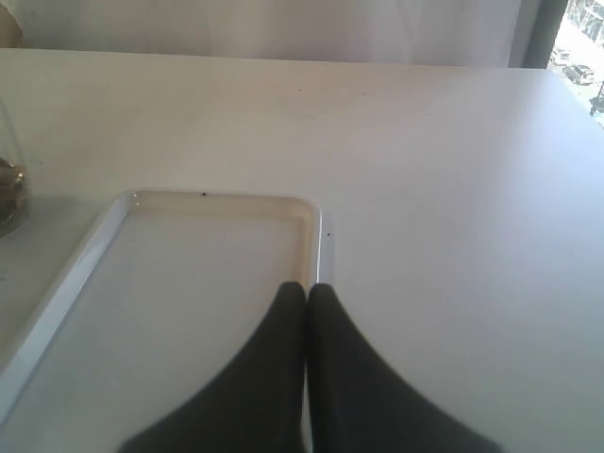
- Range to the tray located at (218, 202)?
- 0.412 m
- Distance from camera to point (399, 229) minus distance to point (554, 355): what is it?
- 0.101 m
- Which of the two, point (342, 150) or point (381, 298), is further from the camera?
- point (342, 150)
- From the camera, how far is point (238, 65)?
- 0.724 m
